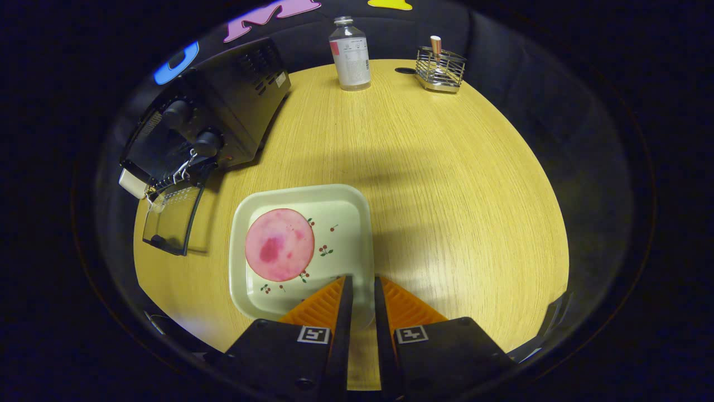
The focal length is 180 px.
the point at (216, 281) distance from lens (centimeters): 15.9
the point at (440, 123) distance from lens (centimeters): 22.0
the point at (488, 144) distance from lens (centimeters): 19.7
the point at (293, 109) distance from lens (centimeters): 27.7
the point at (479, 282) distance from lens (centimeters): 13.1
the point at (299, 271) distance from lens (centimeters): 16.1
